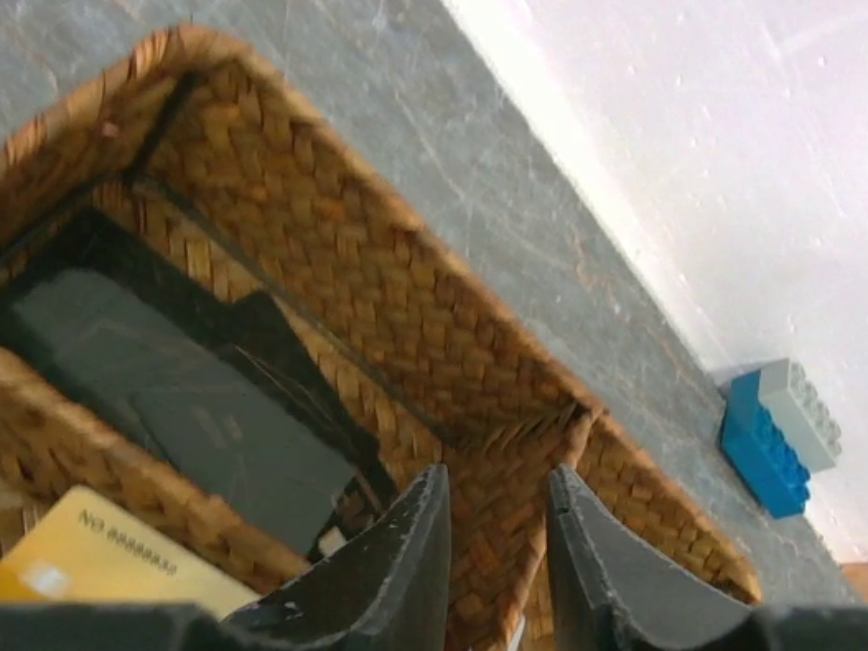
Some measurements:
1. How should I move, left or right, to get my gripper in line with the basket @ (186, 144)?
Pretty sure it's left.
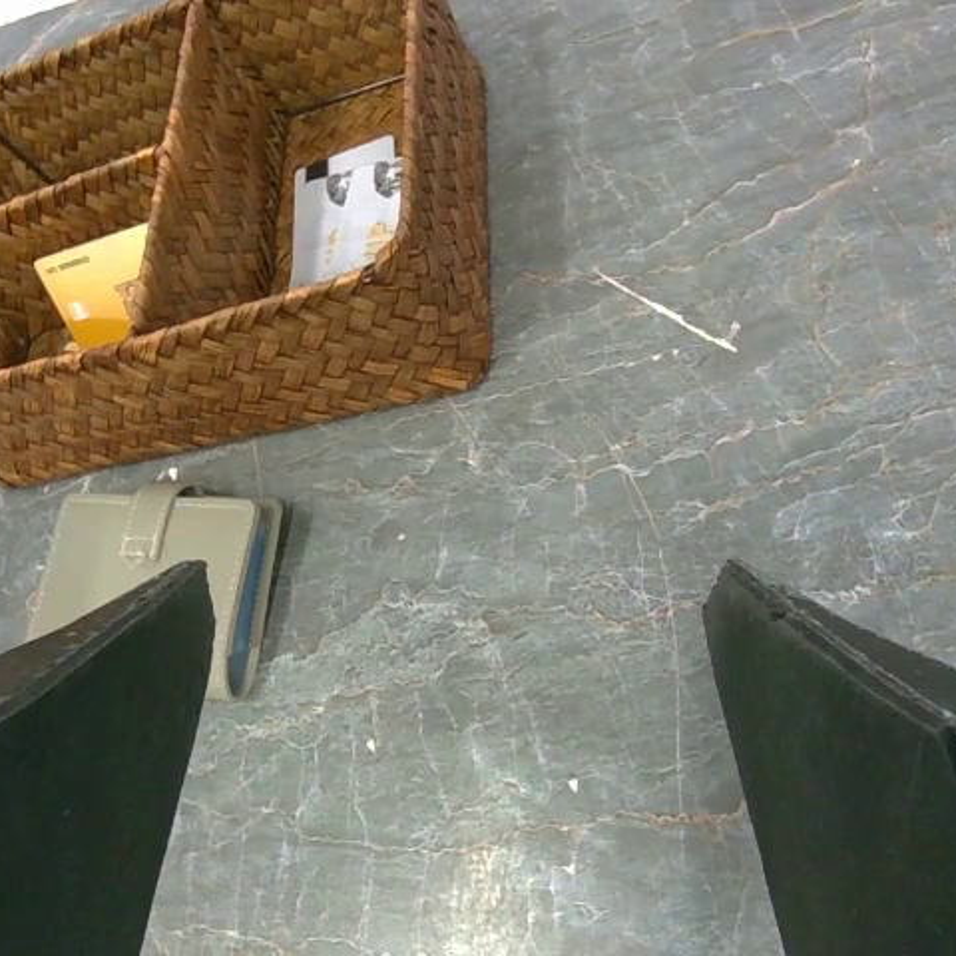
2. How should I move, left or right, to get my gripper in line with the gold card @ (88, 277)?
Pretty sure it's left.
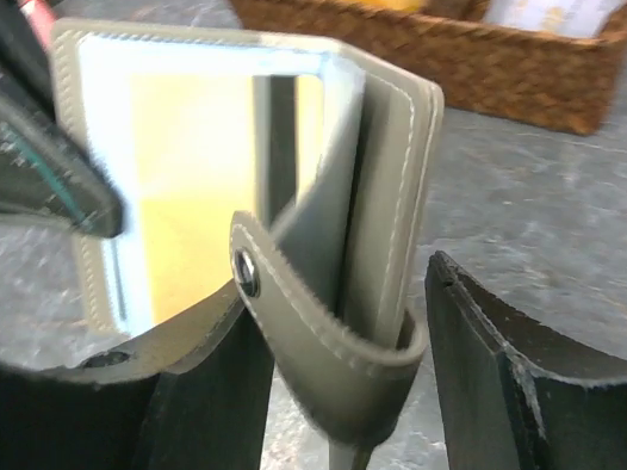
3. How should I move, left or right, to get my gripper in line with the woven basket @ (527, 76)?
Pretty sure it's right.
